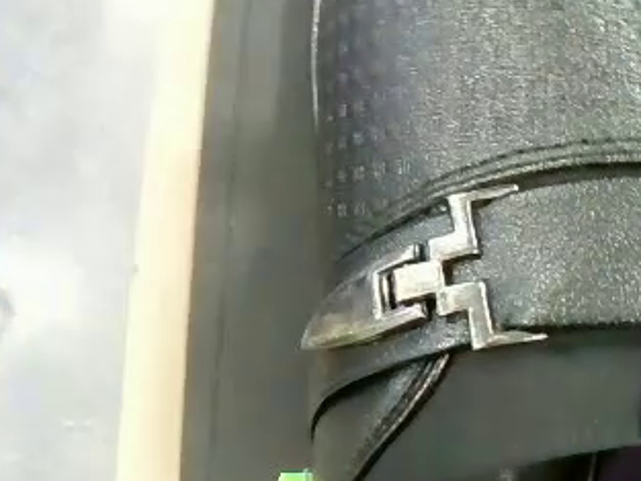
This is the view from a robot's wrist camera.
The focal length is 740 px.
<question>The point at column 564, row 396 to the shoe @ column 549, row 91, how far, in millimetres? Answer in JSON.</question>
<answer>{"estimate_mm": 40}</answer>
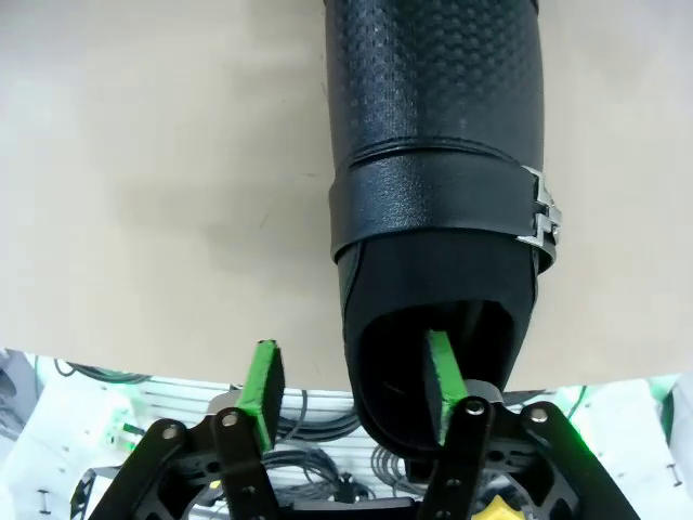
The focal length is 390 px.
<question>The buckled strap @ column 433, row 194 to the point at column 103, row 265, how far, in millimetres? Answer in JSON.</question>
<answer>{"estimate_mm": 219}</answer>
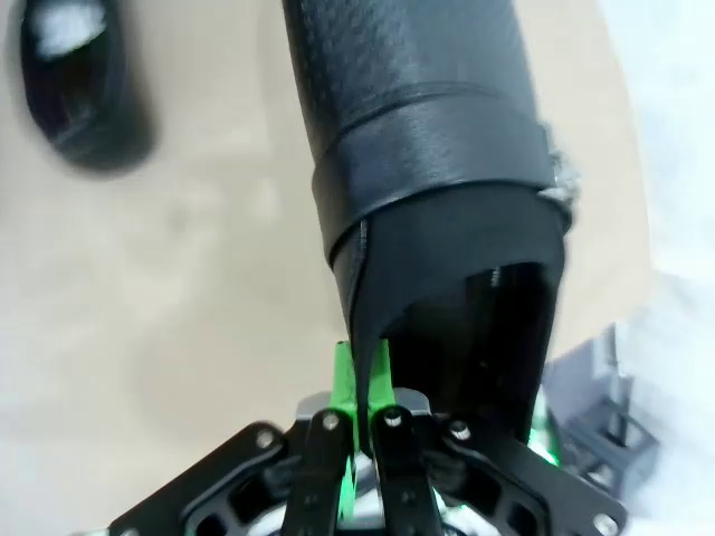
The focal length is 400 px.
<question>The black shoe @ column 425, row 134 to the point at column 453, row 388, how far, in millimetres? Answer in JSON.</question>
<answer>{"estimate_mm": 101}</answer>
